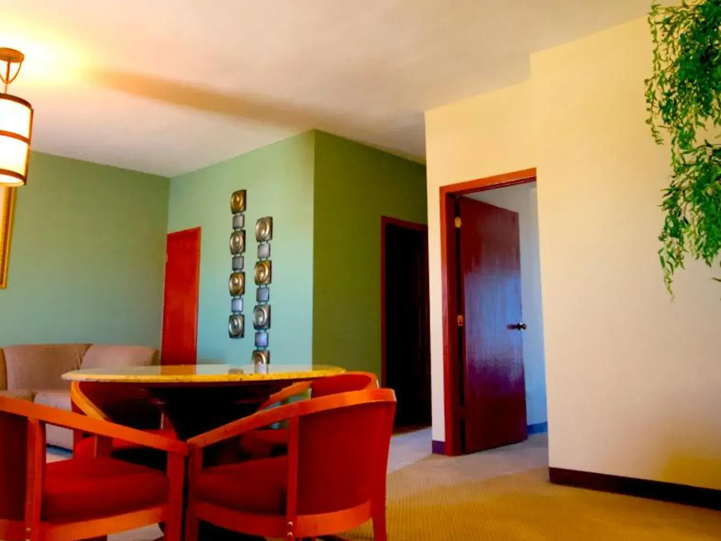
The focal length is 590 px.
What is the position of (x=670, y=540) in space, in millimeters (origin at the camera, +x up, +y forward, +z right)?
(-1144, 2538, 1314)

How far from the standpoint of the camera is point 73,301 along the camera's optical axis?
6048 millimetres

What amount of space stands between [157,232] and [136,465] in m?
5.16

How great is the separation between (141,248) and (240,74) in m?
3.10

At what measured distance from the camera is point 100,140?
5.60 m

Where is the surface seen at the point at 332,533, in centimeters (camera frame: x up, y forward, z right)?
(-75, 171, -8)

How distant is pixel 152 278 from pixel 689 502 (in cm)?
552

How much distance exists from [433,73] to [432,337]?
6.56 ft

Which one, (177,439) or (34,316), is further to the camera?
(34,316)

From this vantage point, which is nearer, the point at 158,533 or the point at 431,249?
the point at 158,533

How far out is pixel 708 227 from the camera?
247 centimetres

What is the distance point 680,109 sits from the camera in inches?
108

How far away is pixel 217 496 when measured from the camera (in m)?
1.77

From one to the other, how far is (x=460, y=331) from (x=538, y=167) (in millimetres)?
1455

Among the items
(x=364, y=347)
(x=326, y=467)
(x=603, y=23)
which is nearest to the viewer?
(x=326, y=467)

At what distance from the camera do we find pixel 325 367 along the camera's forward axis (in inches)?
98.4

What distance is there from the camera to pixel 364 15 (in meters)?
3.44

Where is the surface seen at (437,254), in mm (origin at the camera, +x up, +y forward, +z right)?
(139, 4695, 615)

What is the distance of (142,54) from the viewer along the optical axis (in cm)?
390

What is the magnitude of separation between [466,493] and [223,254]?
12.0 feet

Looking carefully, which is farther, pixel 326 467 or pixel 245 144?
pixel 245 144

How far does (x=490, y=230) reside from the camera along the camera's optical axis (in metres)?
5.08

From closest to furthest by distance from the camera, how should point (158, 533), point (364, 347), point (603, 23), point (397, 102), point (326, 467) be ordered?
point (326, 467) < point (158, 533) < point (603, 23) < point (397, 102) < point (364, 347)
